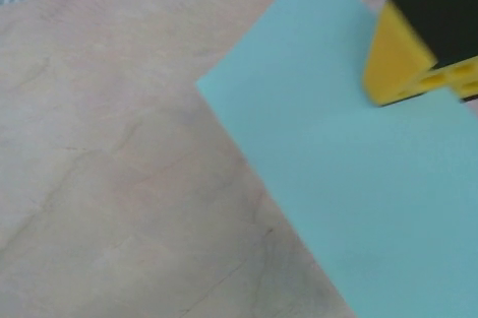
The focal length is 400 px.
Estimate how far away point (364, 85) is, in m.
0.18
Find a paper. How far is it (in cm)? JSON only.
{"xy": [433, 231], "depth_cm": 17.2}
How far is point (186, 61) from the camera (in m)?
0.45
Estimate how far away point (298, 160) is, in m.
0.20
